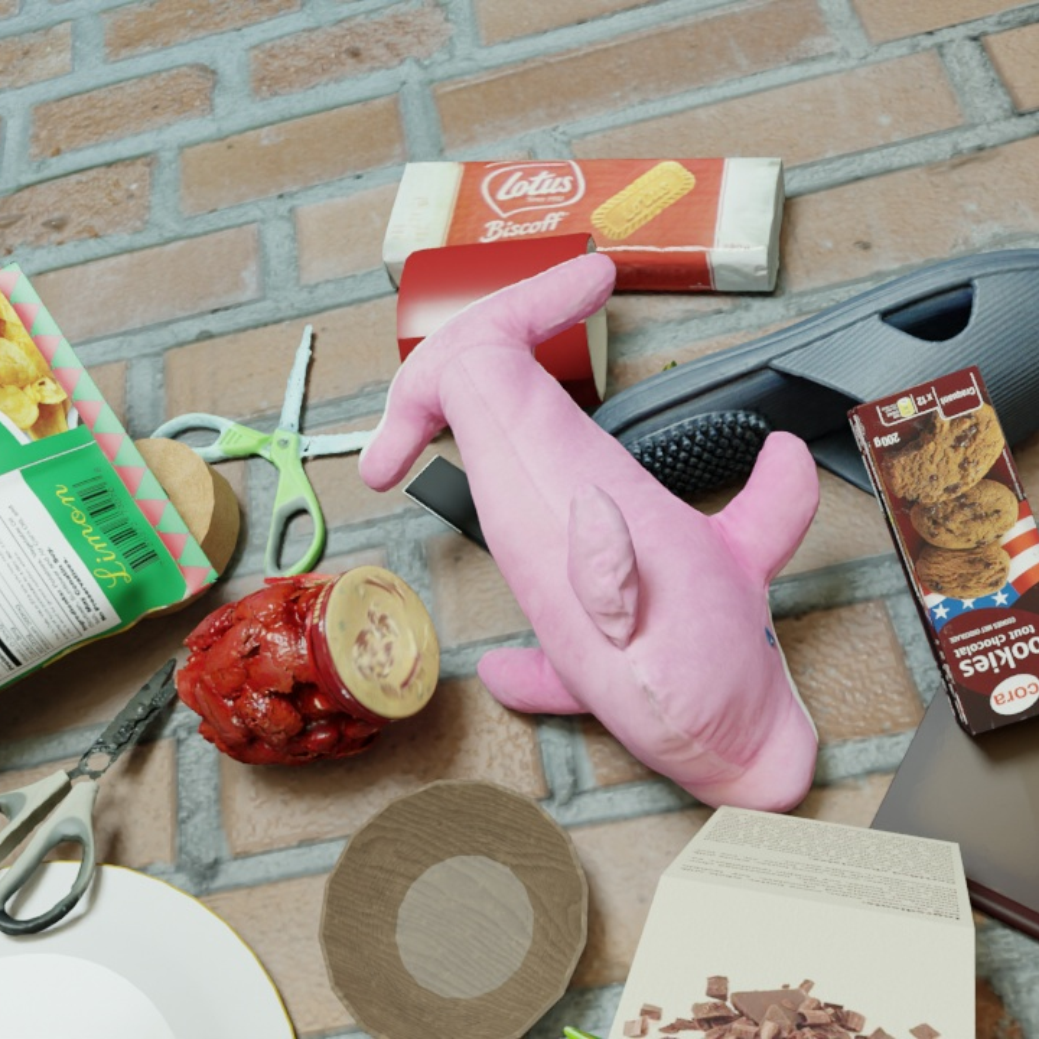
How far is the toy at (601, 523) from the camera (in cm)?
56.2
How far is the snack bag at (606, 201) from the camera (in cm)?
75.1
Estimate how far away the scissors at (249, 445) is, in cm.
73.0
